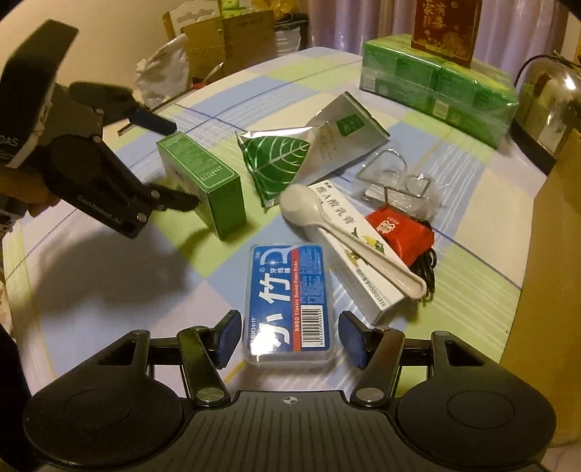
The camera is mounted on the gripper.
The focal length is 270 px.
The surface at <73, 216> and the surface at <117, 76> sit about 145.7 centimeters from each other.
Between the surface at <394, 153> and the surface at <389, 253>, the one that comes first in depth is the surface at <389, 253>.
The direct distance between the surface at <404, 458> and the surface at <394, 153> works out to 32.4 centimeters.
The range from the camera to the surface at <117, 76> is 108.9 centimeters.
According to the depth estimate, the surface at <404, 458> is 3.6 centimeters from the camera.
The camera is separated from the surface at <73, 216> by 26.0 centimeters.
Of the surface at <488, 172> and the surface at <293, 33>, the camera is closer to the surface at <488, 172>.
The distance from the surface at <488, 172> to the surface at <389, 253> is 24.1 centimeters.
